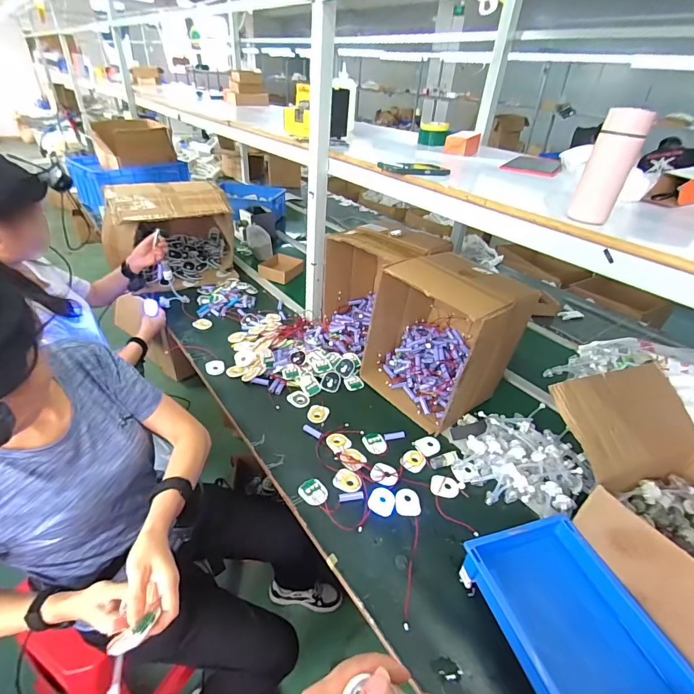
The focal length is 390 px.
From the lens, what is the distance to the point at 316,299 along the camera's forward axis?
4.442 ft

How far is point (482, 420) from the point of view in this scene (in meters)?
0.996

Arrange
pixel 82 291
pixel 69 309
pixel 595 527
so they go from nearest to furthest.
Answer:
1. pixel 595 527
2. pixel 69 309
3. pixel 82 291

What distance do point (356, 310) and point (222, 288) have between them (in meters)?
0.553

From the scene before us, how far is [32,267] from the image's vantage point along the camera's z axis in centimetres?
112.3

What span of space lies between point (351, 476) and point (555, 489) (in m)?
0.438

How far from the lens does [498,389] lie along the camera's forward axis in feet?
3.854

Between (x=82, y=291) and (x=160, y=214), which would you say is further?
(x=160, y=214)

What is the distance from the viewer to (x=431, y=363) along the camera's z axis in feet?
3.651

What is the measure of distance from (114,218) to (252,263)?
687 mm

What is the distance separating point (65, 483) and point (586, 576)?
34.35 inches

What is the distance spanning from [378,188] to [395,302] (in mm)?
324

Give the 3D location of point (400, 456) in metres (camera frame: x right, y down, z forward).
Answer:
(0.129, 0.263, 0.927)

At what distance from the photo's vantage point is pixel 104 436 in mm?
657

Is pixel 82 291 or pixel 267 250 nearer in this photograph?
pixel 82 291

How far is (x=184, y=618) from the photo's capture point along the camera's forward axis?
810mm

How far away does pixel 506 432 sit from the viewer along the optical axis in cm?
96.4

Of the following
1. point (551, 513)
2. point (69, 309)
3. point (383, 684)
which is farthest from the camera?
point (69, 309)

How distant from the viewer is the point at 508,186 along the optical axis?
47.99 inches

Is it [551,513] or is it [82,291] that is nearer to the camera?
[551,513]

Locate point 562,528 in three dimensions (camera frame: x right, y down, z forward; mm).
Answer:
(399, 336, 716)

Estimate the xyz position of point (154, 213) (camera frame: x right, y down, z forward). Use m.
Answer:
(-0.718, -0.497, 1.443)

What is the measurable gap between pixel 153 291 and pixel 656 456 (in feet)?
5.147
